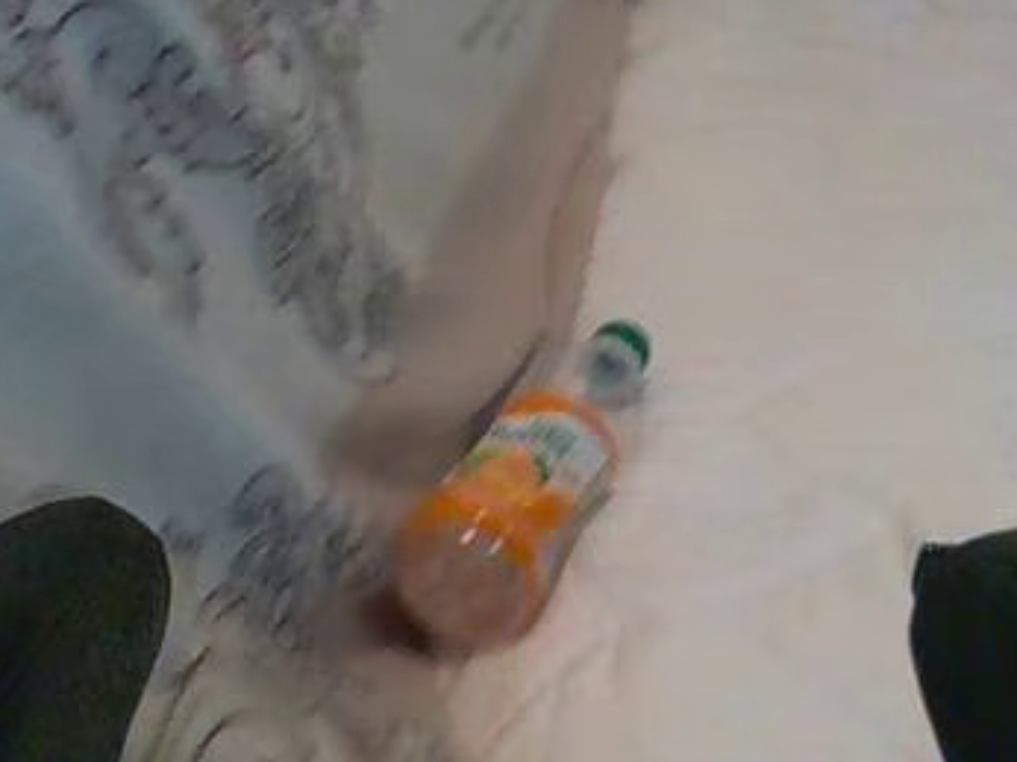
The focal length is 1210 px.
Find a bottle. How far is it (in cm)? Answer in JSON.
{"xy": [480, 554], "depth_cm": 42.9}
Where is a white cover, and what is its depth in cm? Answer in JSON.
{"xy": [992, 225], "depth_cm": 64.1}
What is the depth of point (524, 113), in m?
0.776
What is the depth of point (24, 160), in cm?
26.7
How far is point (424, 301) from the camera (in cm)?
54.2
